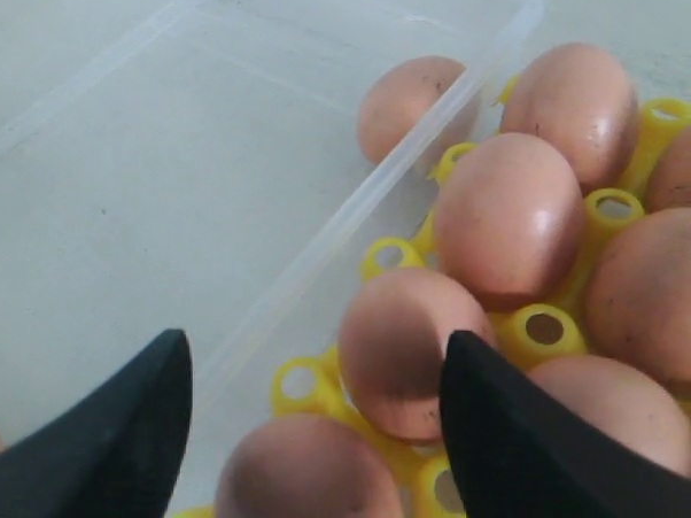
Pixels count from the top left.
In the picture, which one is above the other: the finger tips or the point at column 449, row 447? the finger tips
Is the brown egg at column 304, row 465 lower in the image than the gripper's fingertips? yes
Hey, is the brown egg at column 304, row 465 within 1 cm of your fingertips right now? no
